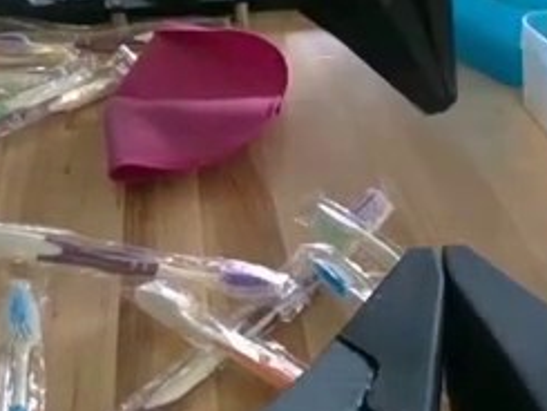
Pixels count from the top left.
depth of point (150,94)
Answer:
Looking through the camera, point (150,94) is about 51.9 cm away.
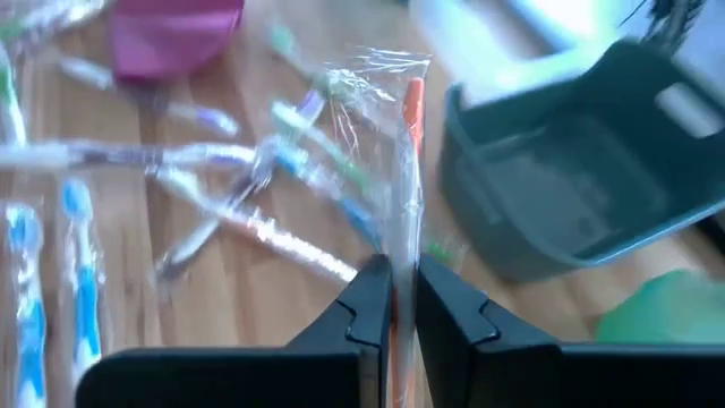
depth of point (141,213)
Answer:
Looking through the camera, point (141,213) is about 26.3 cm away.
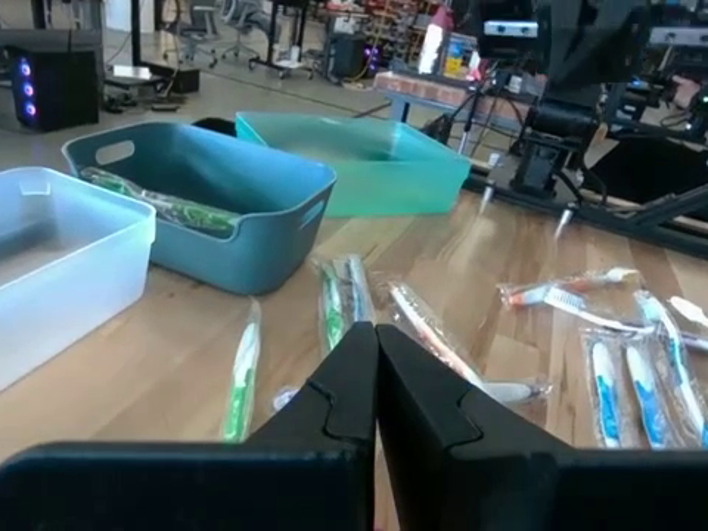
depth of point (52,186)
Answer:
Looking through the camera, point (52,186) is about 35.8 cm away.
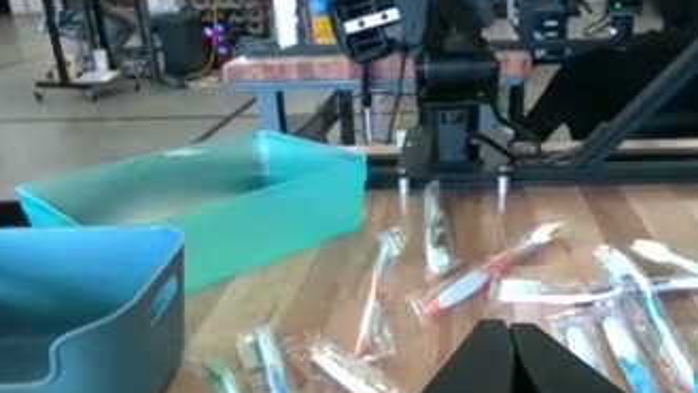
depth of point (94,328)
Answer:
Looking through the camera, point (94,328) is about 35.5 cm away.
